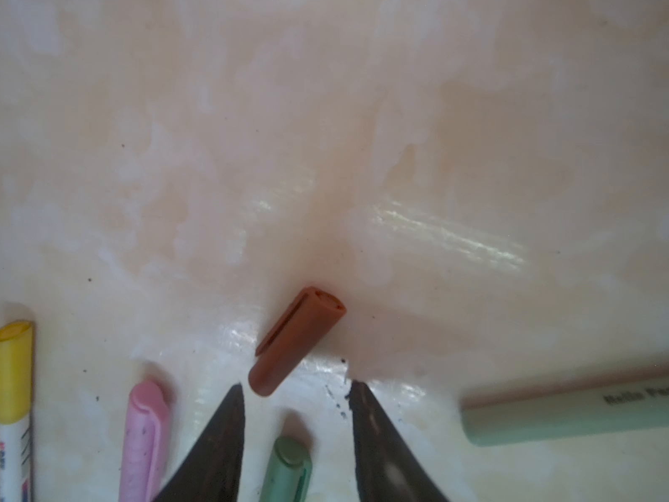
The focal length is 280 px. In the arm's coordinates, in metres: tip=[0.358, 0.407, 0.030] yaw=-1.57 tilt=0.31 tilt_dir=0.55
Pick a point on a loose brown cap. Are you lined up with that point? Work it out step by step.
Loose brown cap: pixel (298, 339)
Going straight down, the gripper lands at: (299, 375)
Error right in the image ≈ 0.001 m
Error up in the image ≈ 0.019 m
Image right, in the arm's axes = (cos(yaw), sin(yaw)) = (cos(-1.57), sin(-1.57)) = (0.001, -1.000)
Image up, in the arm's axes = (-sin(yaw), cos(yaw)) = (1.000, 0.001)
Move = error right · image right + error up · image up = 0.001 · (0.001, -1.000) + 0.019 · (1.000, 0.001) = (0.019, -0.001) m
Target = tip + move = (0.358, 0.407) + (0.019, -0.001) = (0.377, 0.406) m
Length of the move = √(0.019² + (-0.001)²) = 0.019 m
Lined up (within 0.02 m)? 0.019 < 0.02, so yes
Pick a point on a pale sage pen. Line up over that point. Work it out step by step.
Pale sage pen: pixel (579, 412)
Going straight down, the gripper lands at: (299, 375)
Error right in the image ≈ 0.087 m
Error up in the image ≈ 0.002 m
Image right, in the arm's axes = (cos(yaw), sin(yaw)) = (cos(-1.57), sin(-1.57)) = (0.001, -1.000)
Image up, in the arm's axes = (-sin(yaw), cos(yaw)) = (1.000, 0.001)
Move = error right · image right + error up · image up = 0.087 · (0.001, -1.000) + 0.002 · (1.000, 0.001) = (0.002, -0.087) m
Target = tip + move = (0.358, 0.407) + (0.002, -0.087) = (0.360, 0.320) m
Length of the move = √(0.002² + (-0.087)²) = 0.087 m
Lined up before the move (within 0.02 m)? 0.087 ≥ 0.02, so no
